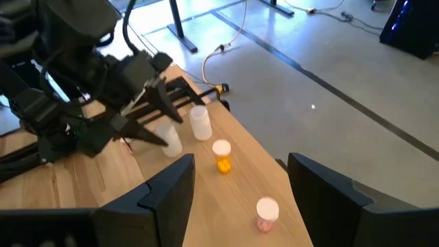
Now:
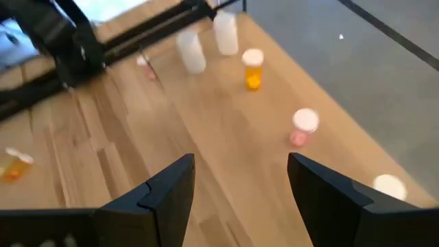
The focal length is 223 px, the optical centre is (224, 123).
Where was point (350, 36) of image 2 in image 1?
[319, 105]
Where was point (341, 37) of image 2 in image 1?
[312, 107]
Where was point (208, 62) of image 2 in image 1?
[184, 147]
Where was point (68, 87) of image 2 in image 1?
[46, 162]
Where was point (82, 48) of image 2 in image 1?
[68, 124]
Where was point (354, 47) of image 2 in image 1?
[325, 115]
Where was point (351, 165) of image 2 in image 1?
out of view
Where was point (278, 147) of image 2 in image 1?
[246, 233]
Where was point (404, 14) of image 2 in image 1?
[362, 88]
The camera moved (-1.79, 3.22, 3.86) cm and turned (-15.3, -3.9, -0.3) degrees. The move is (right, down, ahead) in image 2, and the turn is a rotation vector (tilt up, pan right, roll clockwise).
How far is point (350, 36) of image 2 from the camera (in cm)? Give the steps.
Same point in image 1: (319, 105)
Lens distortion: small
Corrected for the turn = (319, 105) rotated by (15.3, 3.9, 0.3) degrees = (344, 41)
Disparity in x = 344 − 350 = -6 px, too small to triangulate
Depth ≈ 159.7 cm
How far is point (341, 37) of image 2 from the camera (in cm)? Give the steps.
Same point in image 1: (312, 107)
Lens distortion: small
Corrected for the turn = (312, 107) rotated by (15.3, 3.9, 0.3) degrees = (336, 43)
Disparity in y = 43 − 37 = 6 px, too small to triangulate
Depth ≈ 160.1 cm
